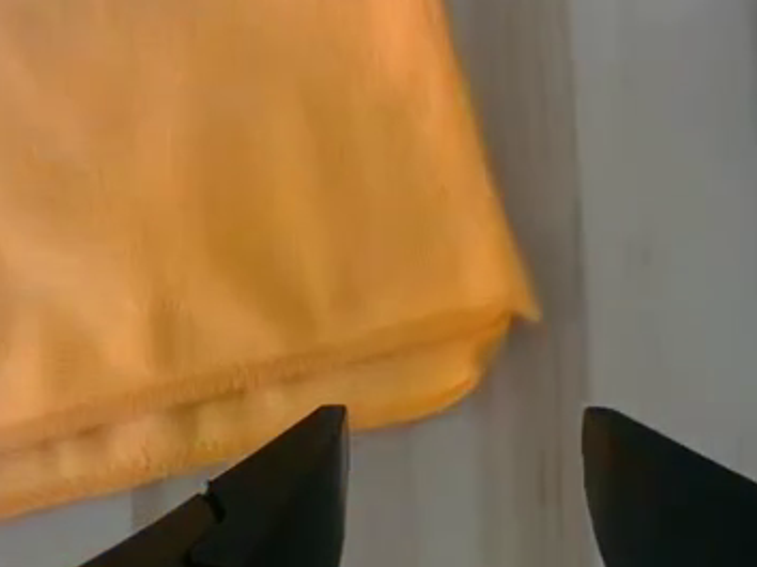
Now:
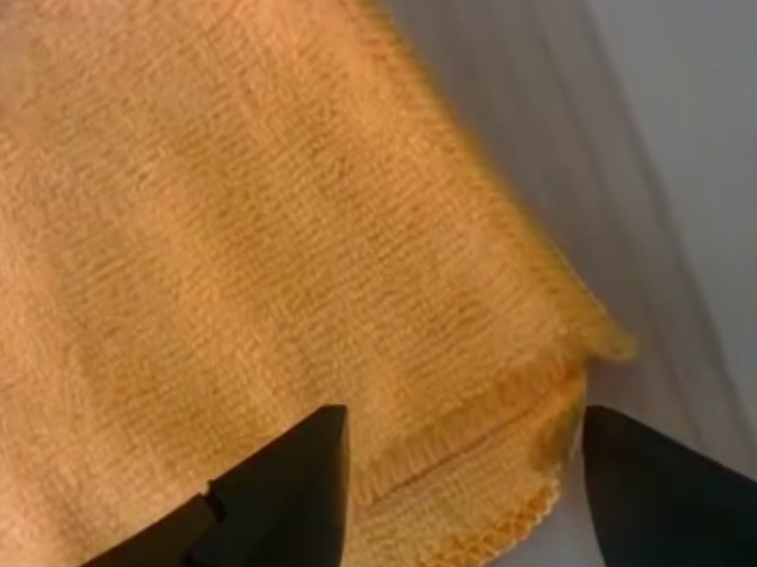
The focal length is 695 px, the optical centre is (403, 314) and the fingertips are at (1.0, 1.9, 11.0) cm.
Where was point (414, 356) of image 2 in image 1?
[411, 279]
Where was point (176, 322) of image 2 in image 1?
[271, 207]
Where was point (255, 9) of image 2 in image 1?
[383, 25]
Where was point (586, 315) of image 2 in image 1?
[520, 284]
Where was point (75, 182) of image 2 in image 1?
[231, 98]
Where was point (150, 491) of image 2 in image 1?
[221, 305]
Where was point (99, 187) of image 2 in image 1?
[246, 106]
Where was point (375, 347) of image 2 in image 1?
[389, 266]
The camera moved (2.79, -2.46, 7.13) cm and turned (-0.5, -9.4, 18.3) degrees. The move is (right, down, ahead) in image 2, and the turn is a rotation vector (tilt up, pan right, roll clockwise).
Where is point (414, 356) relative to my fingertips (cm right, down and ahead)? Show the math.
In image 1: (411, 279)
Lens distortion: small
Corrected for the turn = (411, 279) rotated by (0.5, 9.4, -18.3) degrees = (512, 253)
Parallax in y = 253 − 356 = -103 px
Pixels from centre = 253 − 314 = -61 px
Depth = (focal length × move down − pixels from centre × move ahead) ÷ parallax = (695 × (-2.46) − (-61) × 7.13) ÷ (-103) = (-1709.7 − (-434.93)) ÷ (-103) = -1274.77 ÷ (-103) = 12.4 cm
Right of the camera = (x − centre x) × depth ÷ focal length = (414 − 403) × 12.4 ÷ 695 = 0.2 cm
Down from the camera = (y − centre y) × depth ÷ focal length = (356 − 314) × 12.4 ÷ 695 = 0.7 cm
Offset = (right, down, depth) − fingertips = (0.2, 0.7, 12.4) − (1.0, 1.9, 11.0) = (-0.8, -1.2, 1.4) cm
If I closed now, would that point be between the fingertips? no
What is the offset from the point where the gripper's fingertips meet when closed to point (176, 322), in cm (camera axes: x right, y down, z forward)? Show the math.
In image 1: (271, 207)
Lens distortion: small
Corrected for the turn = (271, 207) rotated by (0.5, 9.4, -18.3) degrees = (357, 231)
Parallax in x = 357 − 176 = 181 px
Pixels from centre = 357 − 403 = -46 px
Depth = (focal length × move right − pixels from centre × move ahead) ÷ parallax = (695 × 2.79 − (-46) × 7.13) ÷ 181 = (1939.05 − (-327.98)) ÷ 181 = 2267.03 ÷ 181 = 12.5 cm
Right of the camera = (x − centre x) × depth ÷ focal length = (176 − 403) × 12.5 ÷ 695 = -4.1 cm
Down from the camera = (y − centre y) × depth ÷ focal length = (322 − 314) × 12.5 ÷ 695 = 0.1 cm
Offset = (right, down, depth) − fingertips = (-4.1, 0.1, 12.5) − (1.0, 1.9, 11.0) = (-5.1, -1.8, 1.5) cm
If I closed now, would that point be between the fingertips? no
